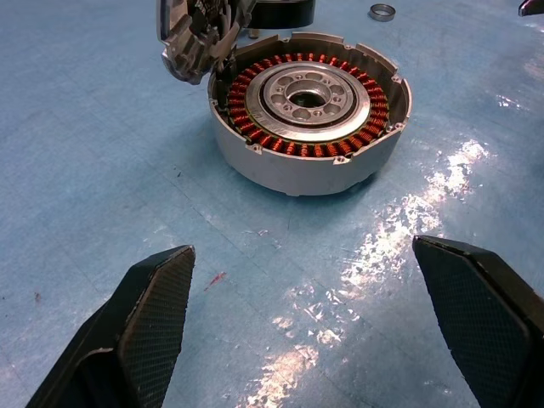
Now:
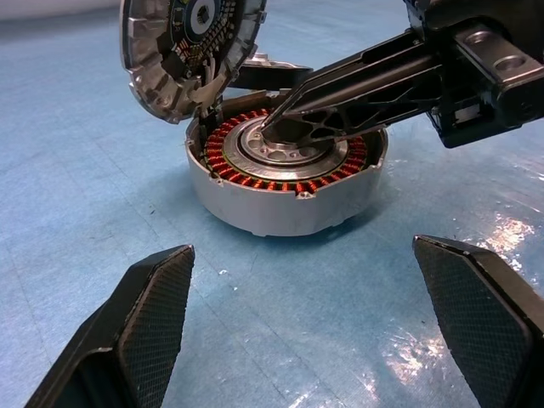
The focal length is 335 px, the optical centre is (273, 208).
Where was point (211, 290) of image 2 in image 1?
[256, 250]
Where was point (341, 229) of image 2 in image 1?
[364, 181]
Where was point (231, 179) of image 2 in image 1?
[263, 143]
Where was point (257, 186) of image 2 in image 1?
[291, 151]
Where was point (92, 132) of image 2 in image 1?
[84, 83]
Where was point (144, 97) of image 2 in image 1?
[173, 64]
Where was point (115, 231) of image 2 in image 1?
[147, 198]
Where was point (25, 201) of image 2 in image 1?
[41, 171]
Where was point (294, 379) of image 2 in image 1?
[343, 322]
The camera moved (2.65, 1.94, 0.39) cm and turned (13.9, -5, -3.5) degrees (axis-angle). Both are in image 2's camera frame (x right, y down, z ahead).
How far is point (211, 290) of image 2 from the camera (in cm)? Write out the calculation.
Match in image 1: (256, 250)
Lens distortion: small
With the camera's turn undone = (256, 250) rotated by (-13.9, 5, 3.5) degrees = (280, 337)
Parallax in x = 280 - 211 = 69 px
Pixels from centre = 280 - 273 = 7 px
Depth = (focal length * move right - pixels from centre * move ahead) / parallax = (335 * 2.65 - 7 * 0.39) / 69 = (887.75 - 2.73) / 69 = 885.02 / 69 = 12.8 cm
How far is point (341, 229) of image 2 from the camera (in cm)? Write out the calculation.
Match in image 1: (364, 181)
Lens distortion: small
With the camera's turn undone = (364, 181) rotated by (-13.9, 5, 3.5) degrees = (397, 270)
Parallax in x = 397 - 341 = 56 px
Pixels from centre = 397 - 273 = 124 px
Depth = (focal length * move right - pixels from centre * move ahead) / parallax = (335 * 2.65 - 124 * 0.39) / 56 = (887.75 - 48.36) / 56 = 839.39 / 56 = 15.0 cm
